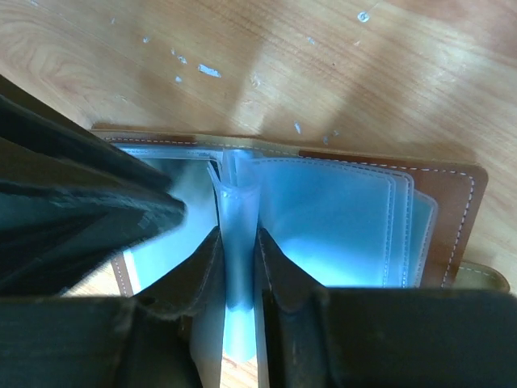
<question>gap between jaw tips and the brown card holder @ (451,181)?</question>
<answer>Around 8.7 cm</answer>
